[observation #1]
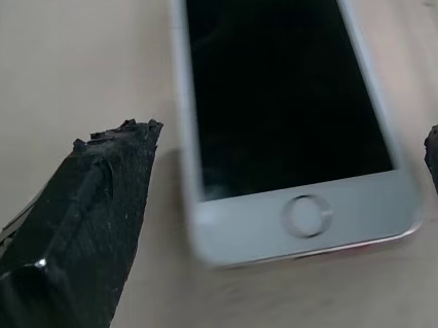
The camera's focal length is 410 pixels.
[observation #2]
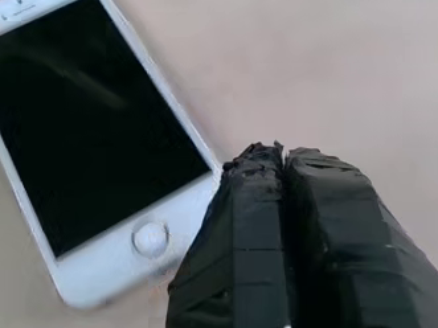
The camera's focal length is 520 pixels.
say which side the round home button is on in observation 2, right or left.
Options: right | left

left

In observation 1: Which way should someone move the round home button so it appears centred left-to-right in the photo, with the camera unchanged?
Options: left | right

left

